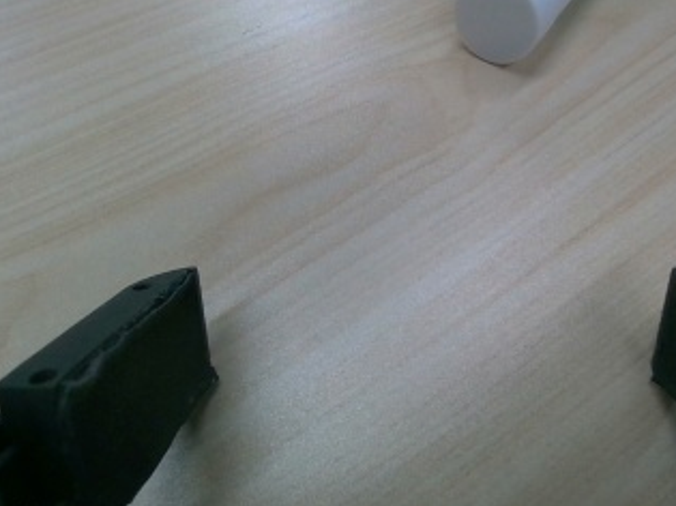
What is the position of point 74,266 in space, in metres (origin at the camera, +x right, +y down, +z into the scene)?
(-0.063, 0.003, 0.118)

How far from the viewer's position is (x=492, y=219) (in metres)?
0.114

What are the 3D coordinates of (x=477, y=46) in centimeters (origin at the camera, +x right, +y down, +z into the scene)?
(4.1, -6.1, 13.3)

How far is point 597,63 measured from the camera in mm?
134

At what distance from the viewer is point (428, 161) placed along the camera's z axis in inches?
4.86

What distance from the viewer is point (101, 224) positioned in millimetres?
123

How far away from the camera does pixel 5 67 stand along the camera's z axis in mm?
153

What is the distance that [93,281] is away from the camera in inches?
4.57

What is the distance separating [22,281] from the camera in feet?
0.387

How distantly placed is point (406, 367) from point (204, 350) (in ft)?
0.136

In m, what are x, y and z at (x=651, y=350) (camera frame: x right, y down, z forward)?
(0.069, 0.022, 0.096)

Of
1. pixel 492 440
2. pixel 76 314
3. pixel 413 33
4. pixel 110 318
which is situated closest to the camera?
pixel 110 318

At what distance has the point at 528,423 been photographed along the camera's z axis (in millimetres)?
92

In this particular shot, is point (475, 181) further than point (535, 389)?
Yes

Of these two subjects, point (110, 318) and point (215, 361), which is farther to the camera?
point (215, 361)

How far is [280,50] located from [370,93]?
0.034 meters

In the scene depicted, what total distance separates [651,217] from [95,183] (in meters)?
0.144

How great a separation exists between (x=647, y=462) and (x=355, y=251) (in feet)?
0.249

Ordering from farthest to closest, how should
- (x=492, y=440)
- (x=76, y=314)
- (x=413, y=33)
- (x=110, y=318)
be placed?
(x=413, y=33), (x=76, y=314), (x=492, y=440), (x=110, y=318)

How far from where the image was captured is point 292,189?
123 millimetres

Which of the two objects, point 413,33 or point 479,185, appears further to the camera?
point 413,33

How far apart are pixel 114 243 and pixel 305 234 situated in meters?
0.047
